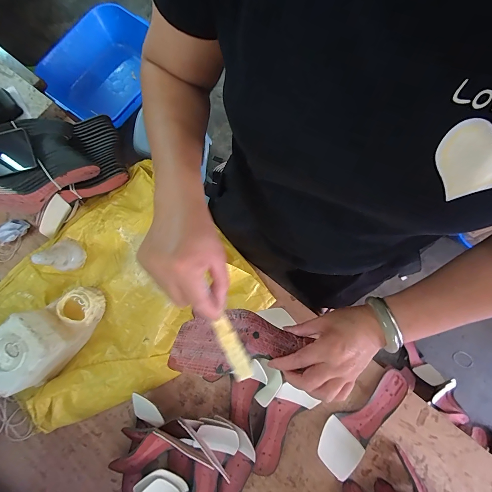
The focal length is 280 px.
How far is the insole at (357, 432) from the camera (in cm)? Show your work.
Edge pixels: (396, 369), (327, 468)
Real size ~ 24.4 cm
Apparent size = sqrt((396 - 327)**2 + (468 - 369)**2) = 121 px
Distance = focal length * real size / apparent size = 280 * 24.4 / 121 = 56.5 cm
